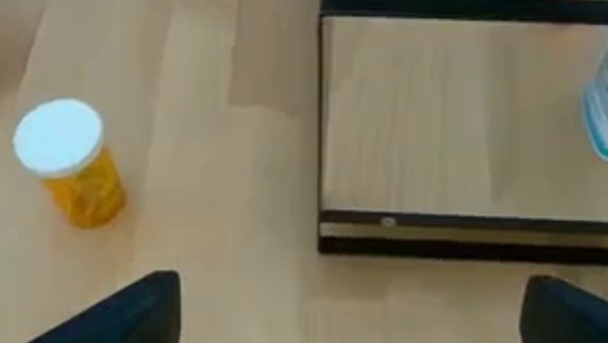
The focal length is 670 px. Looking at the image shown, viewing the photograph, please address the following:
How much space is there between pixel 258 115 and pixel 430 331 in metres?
0.173

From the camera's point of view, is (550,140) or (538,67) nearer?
(550,140)

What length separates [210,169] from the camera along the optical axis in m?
0.407

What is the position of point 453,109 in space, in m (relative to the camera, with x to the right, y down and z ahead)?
(0.082, -0.034, 0.373)

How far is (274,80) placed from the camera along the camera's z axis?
17.55 inches

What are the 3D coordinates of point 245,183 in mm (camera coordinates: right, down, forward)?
(-35, 8, 401)

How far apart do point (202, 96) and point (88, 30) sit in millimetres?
105

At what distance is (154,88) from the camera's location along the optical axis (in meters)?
0.444

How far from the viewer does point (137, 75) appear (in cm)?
45.0

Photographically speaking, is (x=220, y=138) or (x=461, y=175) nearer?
(x=461, y=175)

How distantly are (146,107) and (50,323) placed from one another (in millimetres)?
150

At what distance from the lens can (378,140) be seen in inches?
14.26

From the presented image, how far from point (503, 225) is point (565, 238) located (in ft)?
0.119

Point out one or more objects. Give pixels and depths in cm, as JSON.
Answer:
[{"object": "white cap", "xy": [65, 154], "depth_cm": 33.5}]

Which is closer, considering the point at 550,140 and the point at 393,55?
the point at 550,140

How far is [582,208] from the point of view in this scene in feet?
1.109

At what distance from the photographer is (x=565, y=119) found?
0.369 m

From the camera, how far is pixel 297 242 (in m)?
0.380
